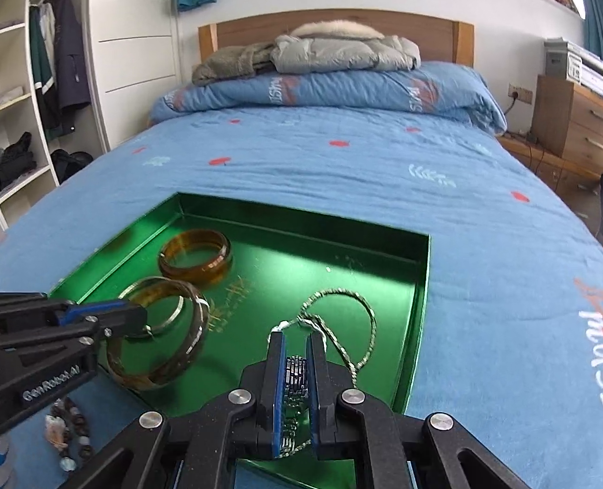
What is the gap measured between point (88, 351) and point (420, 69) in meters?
1.32

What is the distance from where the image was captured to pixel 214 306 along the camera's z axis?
0.22 meters

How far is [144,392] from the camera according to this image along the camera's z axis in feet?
0.51

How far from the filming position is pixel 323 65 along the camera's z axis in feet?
3.15

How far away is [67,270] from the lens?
0.884 ft

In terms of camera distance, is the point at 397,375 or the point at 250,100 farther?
the point at 250,100

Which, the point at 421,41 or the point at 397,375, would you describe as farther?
the point at 421,41

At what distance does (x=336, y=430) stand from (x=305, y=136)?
0.66 meters

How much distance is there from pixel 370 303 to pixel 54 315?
0.747 feet

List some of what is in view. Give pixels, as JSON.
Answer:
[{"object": "beaded bracelet", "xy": [71, 427]}, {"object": "silver watch band", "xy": [296, 374]}]

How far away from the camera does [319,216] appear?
0.28 metres

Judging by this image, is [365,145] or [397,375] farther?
[365,145]

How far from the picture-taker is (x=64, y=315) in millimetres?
124

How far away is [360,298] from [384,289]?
0.03m

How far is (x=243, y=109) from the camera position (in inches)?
42.80

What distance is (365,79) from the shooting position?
969 millimetres

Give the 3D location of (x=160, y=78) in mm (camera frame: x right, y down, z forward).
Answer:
(-862, -1056, 1416)

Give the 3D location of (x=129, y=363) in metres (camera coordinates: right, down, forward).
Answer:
(-0.128, 0.087, 0.174)
